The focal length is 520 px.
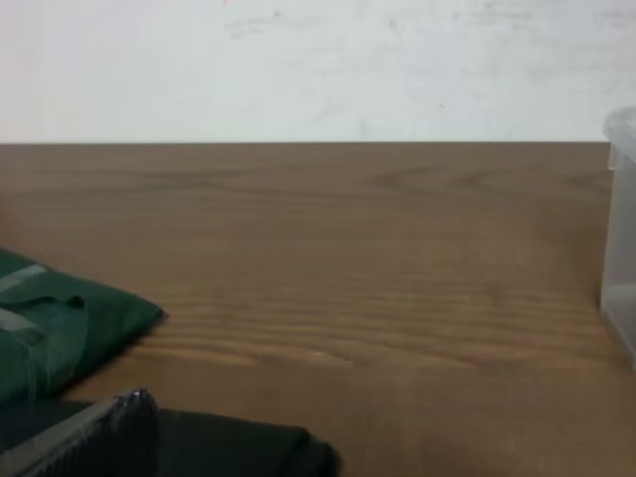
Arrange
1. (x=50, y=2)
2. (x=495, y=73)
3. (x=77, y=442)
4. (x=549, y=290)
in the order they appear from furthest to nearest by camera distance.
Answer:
(x=50, y=2) → (x=495, y=73) → (x=549, y=290) → (x=77, y=442)

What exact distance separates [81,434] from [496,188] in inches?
18.52

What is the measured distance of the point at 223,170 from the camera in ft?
1.909

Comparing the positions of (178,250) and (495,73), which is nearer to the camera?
(178,250)

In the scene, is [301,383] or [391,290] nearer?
[301,383]

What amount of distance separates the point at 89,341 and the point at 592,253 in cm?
36.6

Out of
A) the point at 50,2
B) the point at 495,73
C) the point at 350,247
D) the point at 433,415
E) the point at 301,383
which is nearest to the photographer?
the point at 433,415

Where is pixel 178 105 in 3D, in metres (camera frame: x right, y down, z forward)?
(-0.163, -0.159, 0.644)

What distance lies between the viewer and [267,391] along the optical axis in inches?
12.45

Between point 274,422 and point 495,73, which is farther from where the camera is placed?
point 495,73

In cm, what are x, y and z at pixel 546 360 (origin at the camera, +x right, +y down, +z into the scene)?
(14.3, 7.7, 30.8)

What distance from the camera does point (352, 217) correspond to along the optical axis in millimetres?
475

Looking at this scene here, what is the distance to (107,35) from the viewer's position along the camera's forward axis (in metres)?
0.617

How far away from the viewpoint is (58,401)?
299 millimetres

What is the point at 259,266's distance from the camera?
424 mm

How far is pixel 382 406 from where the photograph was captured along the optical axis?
296 mm

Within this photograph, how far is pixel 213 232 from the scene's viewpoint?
47.4 cm

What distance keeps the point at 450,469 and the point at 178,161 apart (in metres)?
0.466

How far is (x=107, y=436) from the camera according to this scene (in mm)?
86

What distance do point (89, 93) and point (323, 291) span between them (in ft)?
1.444

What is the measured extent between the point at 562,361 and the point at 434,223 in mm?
178

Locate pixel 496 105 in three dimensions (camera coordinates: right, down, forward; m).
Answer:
(0.202, -0.150, 0.560)

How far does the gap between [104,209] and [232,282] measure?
195 mm
